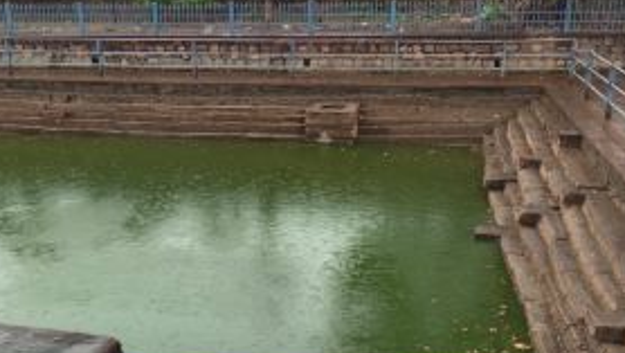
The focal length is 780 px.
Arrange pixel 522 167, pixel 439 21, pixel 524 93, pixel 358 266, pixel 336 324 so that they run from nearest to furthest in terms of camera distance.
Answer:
1. pixel 336 324
2. pixel 358 266
3. pixel 522 167
4. pixel 524 93
5. pixel 439 21

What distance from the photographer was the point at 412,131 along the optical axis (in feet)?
44.8

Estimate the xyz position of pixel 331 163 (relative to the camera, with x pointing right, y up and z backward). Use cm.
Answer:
(28, 21, -1231)

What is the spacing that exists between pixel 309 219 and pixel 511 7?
899 cm

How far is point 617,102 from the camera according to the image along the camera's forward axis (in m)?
12.0

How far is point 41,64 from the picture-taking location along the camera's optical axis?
1562 cm

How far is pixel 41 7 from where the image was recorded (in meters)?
18.3

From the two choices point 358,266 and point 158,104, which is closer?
point 358,266

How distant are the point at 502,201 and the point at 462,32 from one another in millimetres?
6568

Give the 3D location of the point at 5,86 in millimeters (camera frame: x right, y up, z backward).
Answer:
(-6009, 1765, -14783)

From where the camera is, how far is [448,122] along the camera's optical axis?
13.8m

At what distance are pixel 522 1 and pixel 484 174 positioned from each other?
634cm

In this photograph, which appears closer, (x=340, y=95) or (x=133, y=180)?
(x=133, y=180)

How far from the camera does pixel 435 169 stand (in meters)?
12.1

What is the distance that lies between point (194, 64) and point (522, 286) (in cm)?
905

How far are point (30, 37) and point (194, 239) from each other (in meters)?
9.71

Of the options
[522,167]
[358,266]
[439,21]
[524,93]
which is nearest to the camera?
[358,266]

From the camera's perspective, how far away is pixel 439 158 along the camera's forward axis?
12.7 metres

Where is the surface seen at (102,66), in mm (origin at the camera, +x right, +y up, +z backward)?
(-4124, 2162, -14968)

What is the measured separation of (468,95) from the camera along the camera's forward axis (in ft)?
46.3

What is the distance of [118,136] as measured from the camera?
13.8 meters

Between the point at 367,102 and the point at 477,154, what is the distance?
7.42ft

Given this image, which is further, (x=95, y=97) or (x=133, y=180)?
(x=95, y=97)
